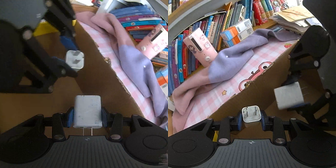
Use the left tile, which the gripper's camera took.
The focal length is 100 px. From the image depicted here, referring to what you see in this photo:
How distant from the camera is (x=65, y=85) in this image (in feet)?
0.706

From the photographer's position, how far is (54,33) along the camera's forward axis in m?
0.151

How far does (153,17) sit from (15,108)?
0.572 metres

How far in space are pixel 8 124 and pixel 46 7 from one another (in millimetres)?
205

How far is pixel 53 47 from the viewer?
0.602 feet

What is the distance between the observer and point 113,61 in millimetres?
315

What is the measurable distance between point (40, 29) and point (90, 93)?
152 millimetres

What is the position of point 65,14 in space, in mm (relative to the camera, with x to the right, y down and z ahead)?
(-24, -88, 97)

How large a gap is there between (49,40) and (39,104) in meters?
0.126

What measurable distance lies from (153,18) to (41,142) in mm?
516

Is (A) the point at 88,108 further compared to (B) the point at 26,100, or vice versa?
(B) the point at 26,100

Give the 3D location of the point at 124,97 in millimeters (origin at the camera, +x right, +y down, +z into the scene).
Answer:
(55, 19, 125)

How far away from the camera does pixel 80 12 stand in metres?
0.416

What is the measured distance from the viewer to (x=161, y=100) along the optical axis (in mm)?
257

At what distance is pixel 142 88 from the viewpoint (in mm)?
284

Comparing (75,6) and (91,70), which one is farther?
(75,6)

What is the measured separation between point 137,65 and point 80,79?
0.192 metres

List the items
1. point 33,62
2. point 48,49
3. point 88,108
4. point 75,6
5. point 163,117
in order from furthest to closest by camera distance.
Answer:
point 75,6 > point 163,117 > point 48,49 > point 88,108 > point 33,62

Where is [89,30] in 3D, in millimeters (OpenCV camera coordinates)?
(20, -216, 350)

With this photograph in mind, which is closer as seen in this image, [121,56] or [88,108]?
[88,108]

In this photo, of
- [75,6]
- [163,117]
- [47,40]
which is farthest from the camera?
[75,6]

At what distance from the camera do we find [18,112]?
0.155 meters

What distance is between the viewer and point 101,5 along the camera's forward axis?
14.75 inches
